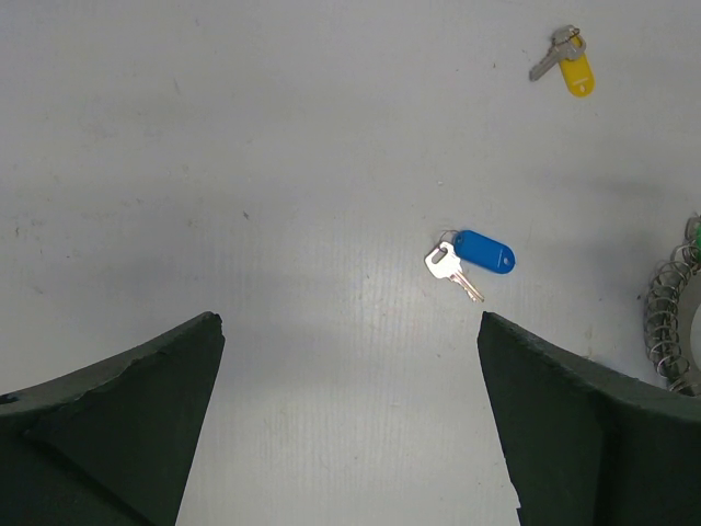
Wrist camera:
Operator: Check whether the width of the blue-tagged key at (475, 247) is under 0.01 m. Format: JSON
Robot: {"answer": false}
Operator: Let me know the depth of the yellow-tagged key at (575, 70). In m, please. Format: JSON
Robot: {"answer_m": 0.32}
